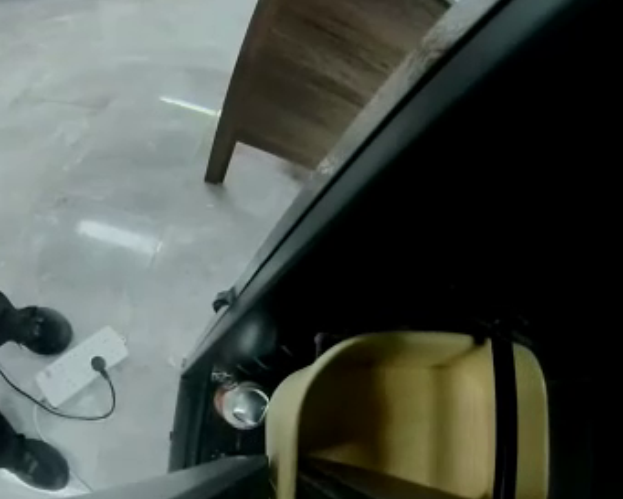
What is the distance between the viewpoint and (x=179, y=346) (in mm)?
648

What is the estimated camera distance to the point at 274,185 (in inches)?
42.23

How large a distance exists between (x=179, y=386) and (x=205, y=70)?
1417 millimetres

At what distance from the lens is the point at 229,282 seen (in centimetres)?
80.2

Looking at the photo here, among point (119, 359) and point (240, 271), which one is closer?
point (119, 359)

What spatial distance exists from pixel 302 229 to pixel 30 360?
2.592 feet

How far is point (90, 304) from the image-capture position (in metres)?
0.58

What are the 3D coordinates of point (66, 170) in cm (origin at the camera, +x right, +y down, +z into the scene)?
(-78.1, -30.5, 72.1)

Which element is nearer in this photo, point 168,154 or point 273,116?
point 273,116

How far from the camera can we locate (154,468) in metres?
0.46

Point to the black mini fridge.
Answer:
(614, 170)

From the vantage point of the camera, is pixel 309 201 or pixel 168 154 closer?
pixel 309 201

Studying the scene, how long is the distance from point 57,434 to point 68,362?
182 millimetres

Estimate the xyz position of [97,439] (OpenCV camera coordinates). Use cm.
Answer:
(-50.9, 43.0, 43.6)

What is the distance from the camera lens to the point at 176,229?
2.637ft

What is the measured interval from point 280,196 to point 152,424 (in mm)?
868

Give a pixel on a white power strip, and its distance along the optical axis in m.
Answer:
[79,370], 0.485 m

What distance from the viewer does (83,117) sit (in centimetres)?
83.9

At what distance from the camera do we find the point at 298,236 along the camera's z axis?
0.350ft
